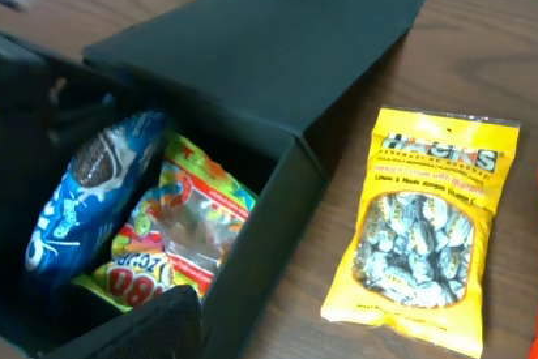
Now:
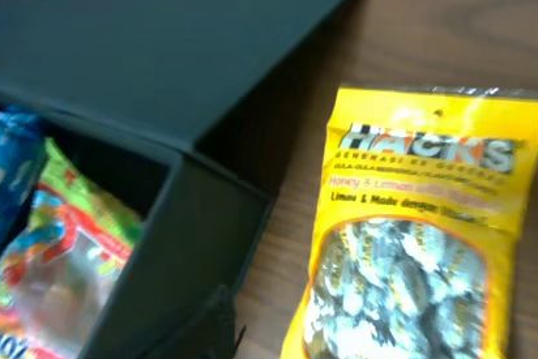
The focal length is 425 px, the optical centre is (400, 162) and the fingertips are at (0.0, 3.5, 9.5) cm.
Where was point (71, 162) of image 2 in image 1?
[191, 142]
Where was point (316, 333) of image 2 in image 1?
[359, 264]
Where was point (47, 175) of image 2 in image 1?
[169, 152]
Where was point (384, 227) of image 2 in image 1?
[409, 199]
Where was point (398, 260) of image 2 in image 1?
[417, 220]
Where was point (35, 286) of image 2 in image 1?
[167, 221]
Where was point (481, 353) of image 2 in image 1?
[466, 280]
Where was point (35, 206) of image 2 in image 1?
[163, 171]
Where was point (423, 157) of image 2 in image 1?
[437, 157]
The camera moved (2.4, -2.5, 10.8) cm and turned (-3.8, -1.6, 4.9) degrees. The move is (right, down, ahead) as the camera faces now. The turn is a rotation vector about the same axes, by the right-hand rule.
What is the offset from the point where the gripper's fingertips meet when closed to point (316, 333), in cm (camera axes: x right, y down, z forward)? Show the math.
Same point in image 1: (359, 264)
Lens distortion: small
With the camera's turn undone = (359, 264) rotated by (3.8, 1.6, -4.9) degrees = (379, 237)
Disparity in y = 237 − 333 = -96 px
Pixels from centre = 237 − 162 = 75 px
Depth = (focal length × move down − pixels from centre × move ahead) / disparity = (425 × (-2.5) − 75 × 10.8) / (-96) = (-1062.5 − 810) / (-96) = -1872.5 / (-96) = 19.5 cm
Right of the camera = (x − centre x) × depth / focal length = (316 − 400) × 19.5 / 425 = -3.9 cm
Down from the camera = (y − centre y) × depth / focal length = (333 − 162) × 19.5 / 425 = 7.8 cm
Offset = (right, down, depth) − fingertips = (-3.9, 7.8, 19.5) − (0.0, 3.5, 9.5) = (-3.9, 4.3, 10.0) cm
Would the fingertips close on that exact spot? no
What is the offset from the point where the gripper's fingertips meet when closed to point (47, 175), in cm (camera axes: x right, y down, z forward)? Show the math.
Same point in image 1: (169, 152)
Lens distortion: small
With the camera's turn undone = (169, 152) rotated by (3.8, 1.6, -4.9) degrees = (182, 143)
Disparity in x = 182 − 47 = 135 px
Pixels from centre = 182 − 400 = -218 px
Depth = (focal length × move right − pixels from centre × move ahead) / disparity = (425 × 2.4 − (-218) × 10.8) / 135 = (1020 − (-2354.4)) / 135 = 3374.4 / 135 = 25.0 cm
Right of the camera ≈ -21.1 cm
Down from the camera ≈ 0.8 cm
Offset = (right, down, depth) − fingertips = (-21.1, 0.8, 25.0) − (0.0, 3.5, 9.5) = (-21.1, -2.7, 15.5) cm
Would the fingertips close on that exact spot? no
